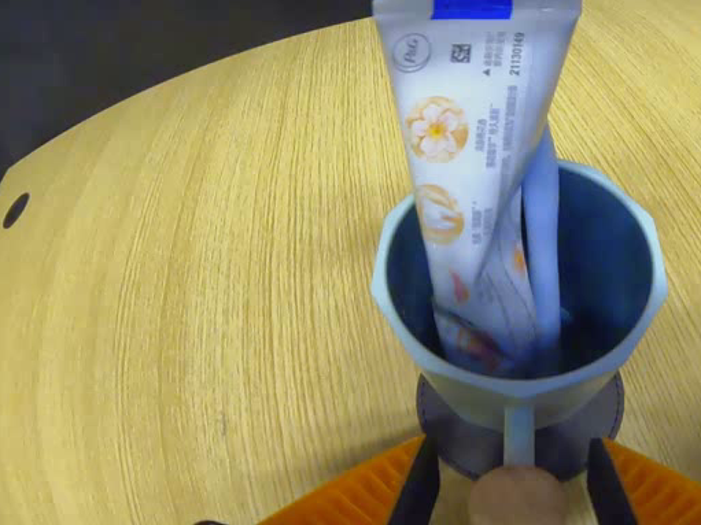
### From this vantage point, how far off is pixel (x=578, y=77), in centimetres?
about 29.4 centimetres

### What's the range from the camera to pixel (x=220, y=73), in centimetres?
about 47.1 centimetres

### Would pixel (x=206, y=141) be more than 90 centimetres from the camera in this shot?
no

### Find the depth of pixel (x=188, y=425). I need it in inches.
about 9.1 inches

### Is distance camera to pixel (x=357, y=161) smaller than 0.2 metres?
no

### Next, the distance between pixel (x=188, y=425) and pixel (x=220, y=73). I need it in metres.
about 0.432 metres

